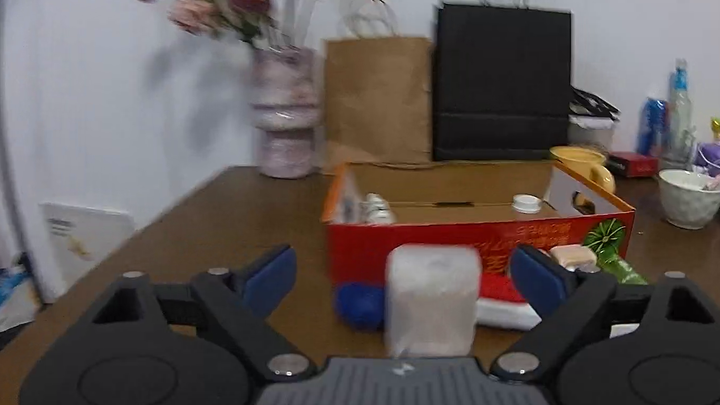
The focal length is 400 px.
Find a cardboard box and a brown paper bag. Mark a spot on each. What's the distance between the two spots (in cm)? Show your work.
Cardboard box: pixel (460, 204), depth ≈ 59.3 cm
Brown paper bag: pixel (379, 77), depth ≈ 72.5 cm
Difference in the image plane ≈ 25.5 cm
Depth difference = 72.5 − 59.3 = 13.2 cm
Distance = √(difference in the image plane² + depth difference²) = √(25.5² + 13.2²) = 28.7 cm
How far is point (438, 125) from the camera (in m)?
0.699
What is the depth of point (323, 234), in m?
0.491
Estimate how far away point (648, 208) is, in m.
0.573
